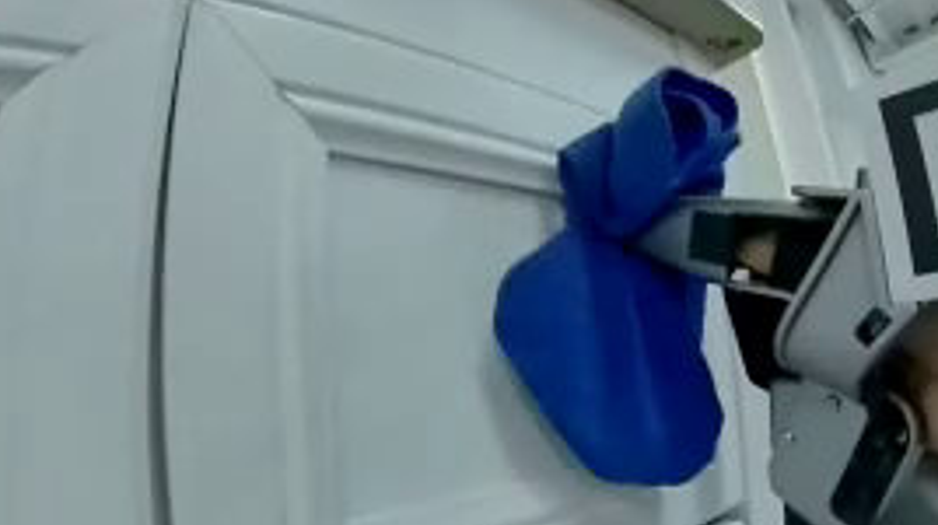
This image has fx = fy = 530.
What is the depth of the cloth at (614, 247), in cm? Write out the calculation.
Actual size ≈ 15.1 cm
Endpoints: (603, 480), (621, 110)
Size in pixels = √((621 − 603)² + (480 − 110)²) = 370 px
Distance from the camera = focal length × actual size ÷ size in pixels = 530 × 15.1 ÷ 370 = 21.6 cm
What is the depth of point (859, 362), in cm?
12.9
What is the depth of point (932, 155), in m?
0.111
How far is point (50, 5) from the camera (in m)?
0.119
